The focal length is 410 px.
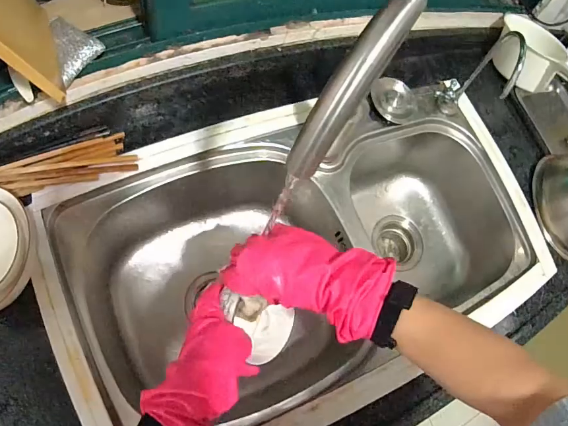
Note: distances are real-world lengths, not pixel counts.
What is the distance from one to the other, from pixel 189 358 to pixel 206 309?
80mm

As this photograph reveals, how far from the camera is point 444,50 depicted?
2.304 ft

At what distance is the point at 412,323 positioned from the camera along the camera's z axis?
337 mm

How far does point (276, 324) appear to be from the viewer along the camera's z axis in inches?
19.90

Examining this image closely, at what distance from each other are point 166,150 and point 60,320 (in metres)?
0.26

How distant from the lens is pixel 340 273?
1.232 feet

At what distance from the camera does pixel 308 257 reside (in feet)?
1.28

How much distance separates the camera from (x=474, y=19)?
0.69 metres

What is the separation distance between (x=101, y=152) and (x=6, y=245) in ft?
0.61

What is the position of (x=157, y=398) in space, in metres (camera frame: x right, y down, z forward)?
(-0.114, 0.165, 0.325)

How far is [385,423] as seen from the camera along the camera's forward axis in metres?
0.46

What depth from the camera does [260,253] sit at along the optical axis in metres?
0.40

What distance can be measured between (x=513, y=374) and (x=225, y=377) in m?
0.26

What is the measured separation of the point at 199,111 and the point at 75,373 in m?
0.39

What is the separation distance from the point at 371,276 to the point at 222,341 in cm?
15.8

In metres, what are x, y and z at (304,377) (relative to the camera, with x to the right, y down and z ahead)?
(0.033, 0.264, 0.615)

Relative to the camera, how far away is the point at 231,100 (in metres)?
0.57

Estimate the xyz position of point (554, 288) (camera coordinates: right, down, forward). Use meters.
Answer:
(0.479, 0.124, 0.589)
